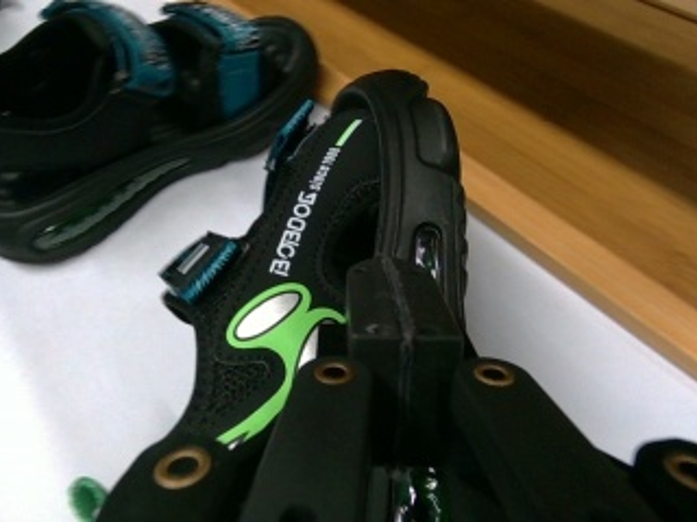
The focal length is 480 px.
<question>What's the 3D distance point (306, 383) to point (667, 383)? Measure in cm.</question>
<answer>16.9 centimeters</answer>
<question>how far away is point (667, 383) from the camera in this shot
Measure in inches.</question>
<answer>7.1 inches</answer>
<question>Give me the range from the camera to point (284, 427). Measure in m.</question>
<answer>0.061 meters</answer>
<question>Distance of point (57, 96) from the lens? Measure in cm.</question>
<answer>22.0 centimeters</answer>
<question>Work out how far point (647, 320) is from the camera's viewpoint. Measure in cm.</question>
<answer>18.5 centimeters</answer>
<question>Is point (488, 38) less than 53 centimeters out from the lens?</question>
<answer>yep</answer>
